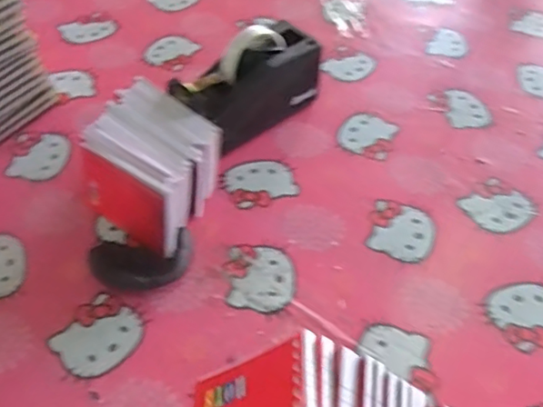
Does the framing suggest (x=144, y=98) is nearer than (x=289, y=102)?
Yes

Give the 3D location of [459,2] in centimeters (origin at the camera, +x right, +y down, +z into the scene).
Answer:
(31.5, -33.8, 95.8)

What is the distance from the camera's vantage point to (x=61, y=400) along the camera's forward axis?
0.513 m

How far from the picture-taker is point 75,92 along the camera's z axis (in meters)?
0.776

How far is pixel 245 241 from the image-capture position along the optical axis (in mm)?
627

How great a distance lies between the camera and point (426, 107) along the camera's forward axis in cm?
78.1

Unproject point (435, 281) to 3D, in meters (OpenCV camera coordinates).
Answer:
(0.169, 0.080, 0.598)

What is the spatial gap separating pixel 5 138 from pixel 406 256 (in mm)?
496

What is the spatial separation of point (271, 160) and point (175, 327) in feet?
0.793

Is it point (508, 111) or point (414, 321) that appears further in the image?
point (508, 111)

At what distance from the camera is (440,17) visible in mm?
927

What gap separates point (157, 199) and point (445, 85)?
0.466m

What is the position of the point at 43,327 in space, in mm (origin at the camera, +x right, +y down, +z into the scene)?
(-218, 118, 556)

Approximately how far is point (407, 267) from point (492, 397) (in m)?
0.149

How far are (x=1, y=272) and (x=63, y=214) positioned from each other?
0.090m

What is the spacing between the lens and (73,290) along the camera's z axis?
57.8 cm

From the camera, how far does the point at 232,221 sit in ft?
2.119

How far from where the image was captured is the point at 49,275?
0.594m

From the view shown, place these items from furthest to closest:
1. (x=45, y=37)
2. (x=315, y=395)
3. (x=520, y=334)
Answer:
(x=45, y=37), (x=520, y=334), (x=315, y=395)

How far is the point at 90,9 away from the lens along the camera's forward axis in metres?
0.907

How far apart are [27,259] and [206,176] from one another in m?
0.204

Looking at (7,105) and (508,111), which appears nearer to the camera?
(7,105)

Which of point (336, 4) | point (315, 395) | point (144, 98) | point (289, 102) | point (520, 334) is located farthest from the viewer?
point (336, 4)
